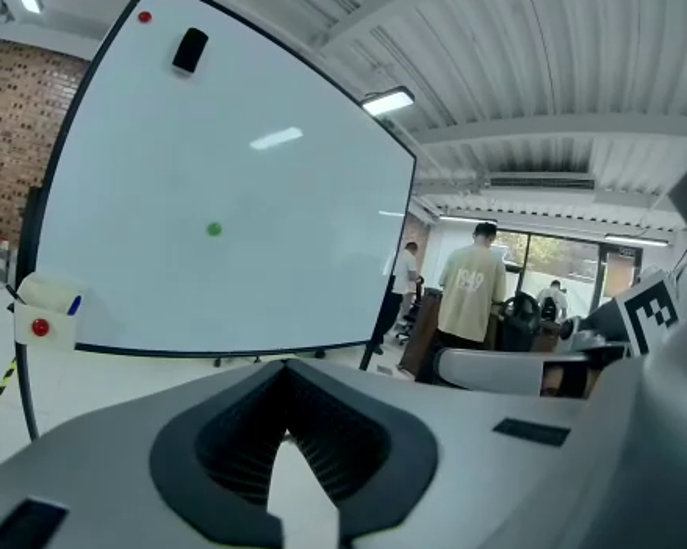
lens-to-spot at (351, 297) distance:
94 centimeters
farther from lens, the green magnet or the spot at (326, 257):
the spot at (326, 257)
